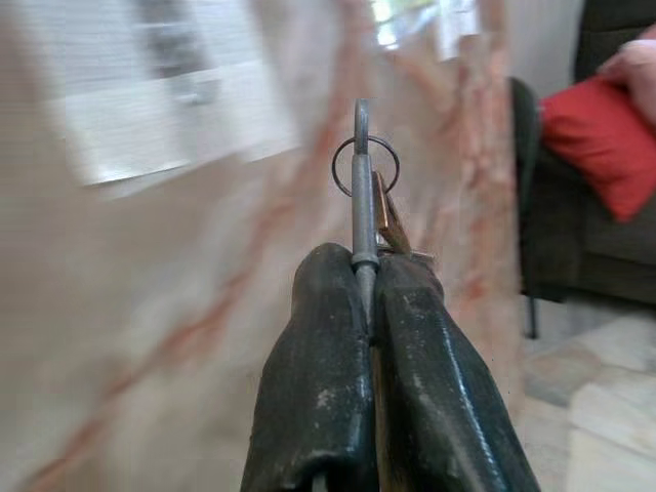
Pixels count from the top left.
Q1. I'd like to know the distance between point (630,367) and point (90,137).
A. 192 cm
B. 131 cm
A1. B

Q2. Assess if point (423,321) is at a larger distance from the camera than point (217,183).
A. Yes
B. No
A2. B

Q3. Need depth of point (90,137) from the camera.
A. 13 cm
B. 28 cm
C. 59 cm
D. 6 cm
A3. A

Q4. Which is closer: point (630,367), point (198,39)?
A. point (198,39)
B. point (630,367)
A4. A

Q5. I want to know how far point (92,423) is from the camera.
A. 29 cm
B. 10 cm
C. 14 cm
D. 20 cm
A5. C

Q6. Give me the depth of point (399,327).
A. 26 cm
B. 7 cm
C. 13 cm
A6. B

Q7. Distance between point (92,423) and point (423,321) please
A. 8 cm
B. 13 cm
C. 22 cm
D. 5 cm
A7. B

